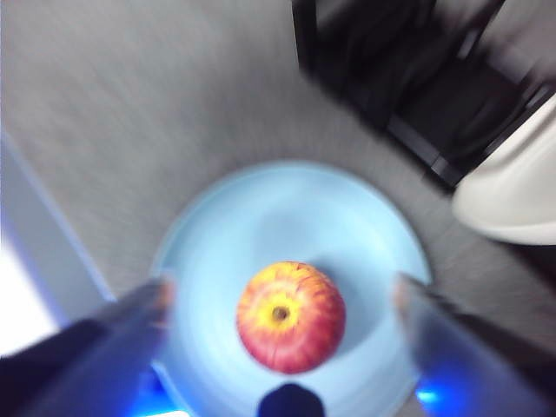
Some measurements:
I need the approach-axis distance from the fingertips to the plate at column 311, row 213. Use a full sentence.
Moving straight along its axis, the tool tip reaches the level of the plate at column 311, row 213 after 178 millimeters.
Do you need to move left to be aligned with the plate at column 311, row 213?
nope
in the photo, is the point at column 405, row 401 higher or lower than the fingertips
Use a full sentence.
In the photo, the point at column 405, row 401 appears lower than the fingertips.
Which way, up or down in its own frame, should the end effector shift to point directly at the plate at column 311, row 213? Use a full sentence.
For pointing at the plate at column 311, row 213, the required vertical shift in gripper coordinates is down.
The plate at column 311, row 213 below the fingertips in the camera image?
Nope.
